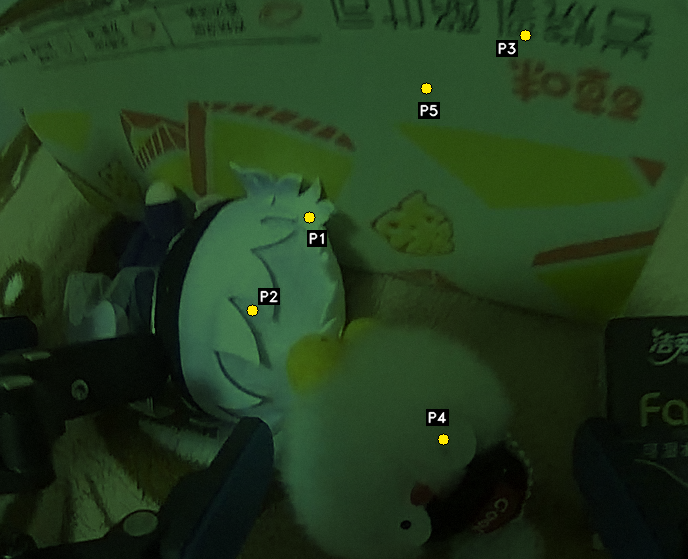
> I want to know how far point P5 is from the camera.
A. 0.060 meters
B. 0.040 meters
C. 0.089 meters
C.
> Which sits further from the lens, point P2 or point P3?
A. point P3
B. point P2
B.
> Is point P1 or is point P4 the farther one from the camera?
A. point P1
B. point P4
A.
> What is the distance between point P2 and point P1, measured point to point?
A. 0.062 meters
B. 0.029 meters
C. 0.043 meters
B.
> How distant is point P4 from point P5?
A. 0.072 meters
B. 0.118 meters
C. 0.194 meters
A.
